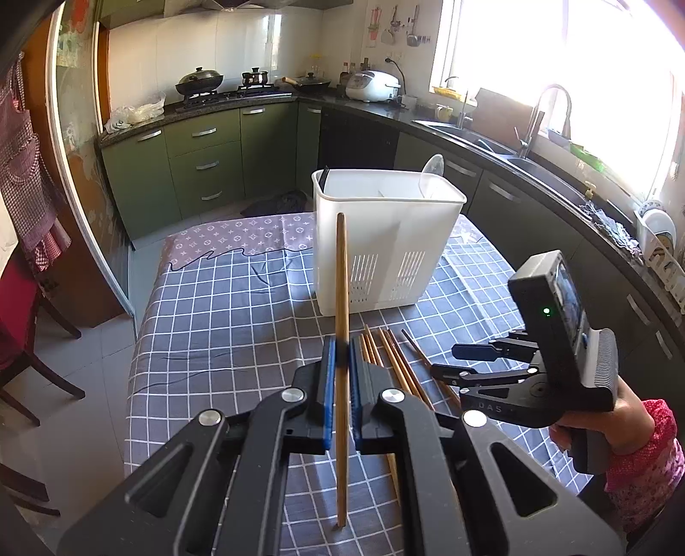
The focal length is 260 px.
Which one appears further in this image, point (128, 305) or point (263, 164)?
point (263, 164)

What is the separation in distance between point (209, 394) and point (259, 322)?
0.343ft

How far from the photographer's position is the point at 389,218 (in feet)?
0.726

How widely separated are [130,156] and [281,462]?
1671 millimetres

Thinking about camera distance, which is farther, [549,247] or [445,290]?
[549,247]

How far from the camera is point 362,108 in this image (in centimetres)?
109.4

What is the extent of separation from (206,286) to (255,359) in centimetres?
13.5

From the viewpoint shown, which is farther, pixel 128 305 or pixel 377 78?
pixel 377 78

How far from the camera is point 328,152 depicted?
141.4 centimetres

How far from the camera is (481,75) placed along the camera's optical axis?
993 mm

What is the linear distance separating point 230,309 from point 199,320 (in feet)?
0.139

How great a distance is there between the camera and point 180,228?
152.9 centimetres

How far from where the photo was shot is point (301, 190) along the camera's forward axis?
1881 mm

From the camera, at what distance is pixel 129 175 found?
106.7 cm

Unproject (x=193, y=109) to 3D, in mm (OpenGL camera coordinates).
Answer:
(-854, 997, -1116)

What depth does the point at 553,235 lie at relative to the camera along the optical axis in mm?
600

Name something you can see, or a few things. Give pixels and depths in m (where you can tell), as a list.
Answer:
- sink (505,149): 0.933 m
- pink sleeve (642,453)
- clear spoon (430,170)
- blue checked cloth (223,307): 0.306 m
- long wooden chopstick (341,264): 0.137 m
- dark utensil (324,175): 0.228 m

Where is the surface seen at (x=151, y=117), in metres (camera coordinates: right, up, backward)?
(-1.161, 1.001, -1.070)
